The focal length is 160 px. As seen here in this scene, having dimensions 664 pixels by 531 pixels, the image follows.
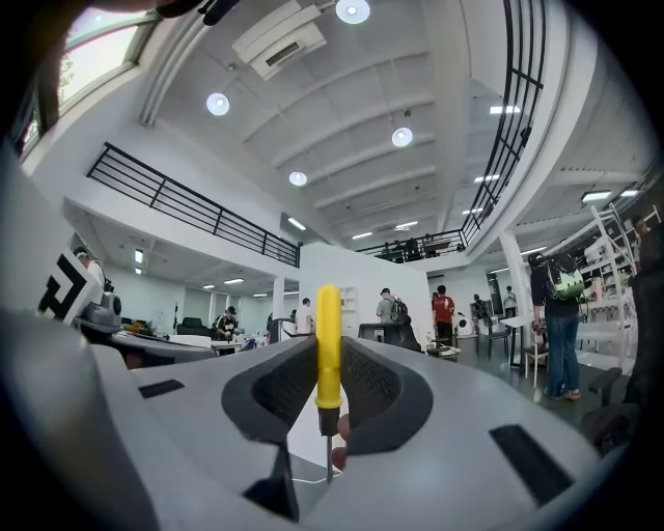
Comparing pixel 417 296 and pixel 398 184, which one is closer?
pixel 417 296

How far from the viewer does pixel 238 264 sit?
3.47 m

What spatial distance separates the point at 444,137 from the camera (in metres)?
2.98

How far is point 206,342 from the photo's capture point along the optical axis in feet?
4.20

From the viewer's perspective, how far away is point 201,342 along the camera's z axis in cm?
122.1

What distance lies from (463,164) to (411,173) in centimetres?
176.4

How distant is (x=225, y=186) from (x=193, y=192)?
2.975ft

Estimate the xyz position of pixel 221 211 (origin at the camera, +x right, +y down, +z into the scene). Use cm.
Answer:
(-265.5, -124.1, 318.5)

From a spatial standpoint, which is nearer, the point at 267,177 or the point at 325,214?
the point at 267,177

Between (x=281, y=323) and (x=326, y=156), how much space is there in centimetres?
484.1

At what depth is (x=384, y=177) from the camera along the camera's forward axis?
4.84m

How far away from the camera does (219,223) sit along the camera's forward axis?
3157mm

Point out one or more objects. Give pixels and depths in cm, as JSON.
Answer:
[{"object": "screwdriver", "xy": [328, 348], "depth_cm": 10.1}]

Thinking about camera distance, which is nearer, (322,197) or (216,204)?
(216,204)

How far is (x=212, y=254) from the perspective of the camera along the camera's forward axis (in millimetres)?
2883

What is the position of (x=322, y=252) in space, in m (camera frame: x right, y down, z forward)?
(-0.324, -0.321, 4.809)

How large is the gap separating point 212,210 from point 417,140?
582.1cm

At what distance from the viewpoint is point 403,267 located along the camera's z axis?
3.68m
